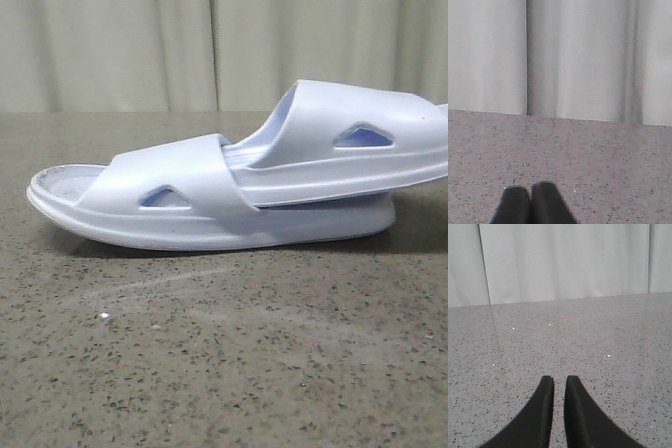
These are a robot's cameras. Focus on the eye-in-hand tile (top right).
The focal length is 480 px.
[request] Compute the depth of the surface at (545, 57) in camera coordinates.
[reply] approx. 69.9 centimetres
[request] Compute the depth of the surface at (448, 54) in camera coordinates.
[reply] approx. 70.6 centimetres
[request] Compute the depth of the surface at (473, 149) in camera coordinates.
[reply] approx. 59.2 centimetres
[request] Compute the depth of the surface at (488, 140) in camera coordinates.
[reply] approx. 61.9 centimetres
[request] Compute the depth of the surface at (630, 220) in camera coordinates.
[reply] approx. 47.6 centimetres
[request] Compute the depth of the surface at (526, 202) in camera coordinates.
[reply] approx. 10.3 centimetres
